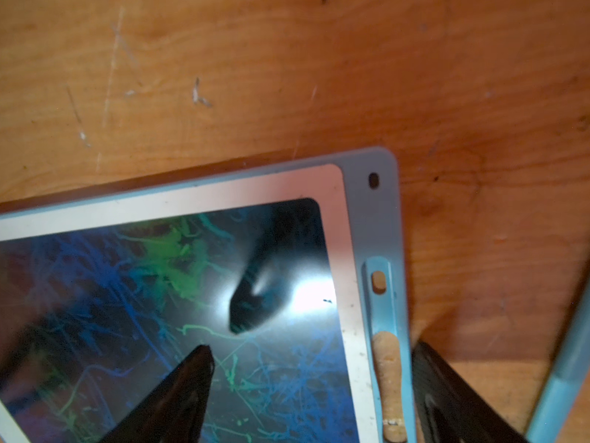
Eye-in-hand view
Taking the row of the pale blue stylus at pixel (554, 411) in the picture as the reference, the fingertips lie above it.
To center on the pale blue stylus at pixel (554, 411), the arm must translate right.
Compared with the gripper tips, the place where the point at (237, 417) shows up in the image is lower.
